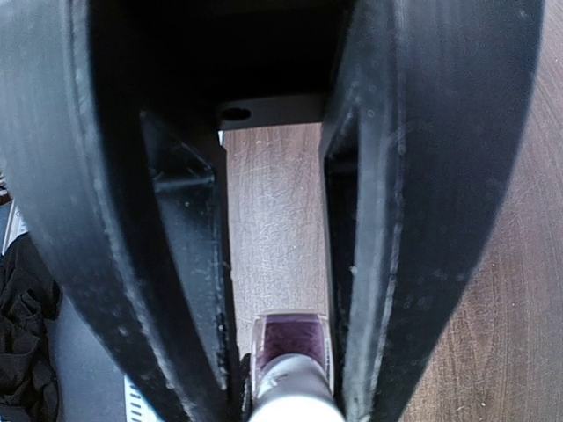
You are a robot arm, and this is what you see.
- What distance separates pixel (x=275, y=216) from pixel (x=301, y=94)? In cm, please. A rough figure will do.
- Around 26 cm, point to point.
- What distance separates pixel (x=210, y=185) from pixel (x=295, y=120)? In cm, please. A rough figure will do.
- Around 3 cm, point to point.
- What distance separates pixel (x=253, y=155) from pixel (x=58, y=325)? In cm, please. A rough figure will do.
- Around 40 cm, point to point.
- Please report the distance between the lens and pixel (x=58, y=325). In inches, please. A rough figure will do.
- It's about 14 in away.
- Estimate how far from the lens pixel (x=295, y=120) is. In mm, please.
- Its depth is about 80 mm.
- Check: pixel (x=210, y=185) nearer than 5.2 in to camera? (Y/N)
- Y
